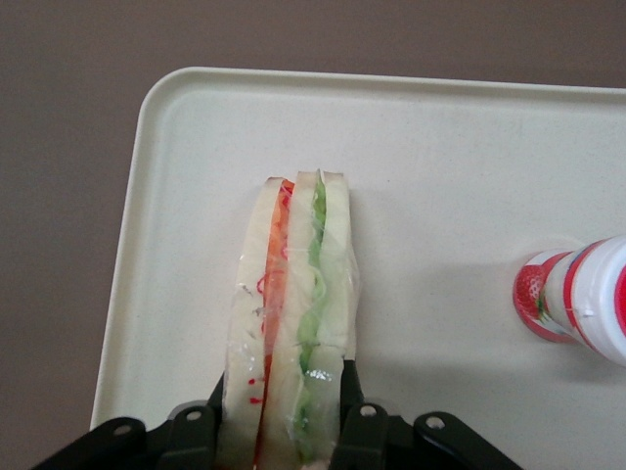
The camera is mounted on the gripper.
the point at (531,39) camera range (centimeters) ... 23.0
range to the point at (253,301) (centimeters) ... 15.7
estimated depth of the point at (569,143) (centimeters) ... 21.9
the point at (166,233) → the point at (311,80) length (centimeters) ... 13.0
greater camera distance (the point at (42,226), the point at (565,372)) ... point at (42,226)
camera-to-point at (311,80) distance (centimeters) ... 23.1
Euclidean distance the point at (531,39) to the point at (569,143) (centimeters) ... 6.9
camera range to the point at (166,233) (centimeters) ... 23.6
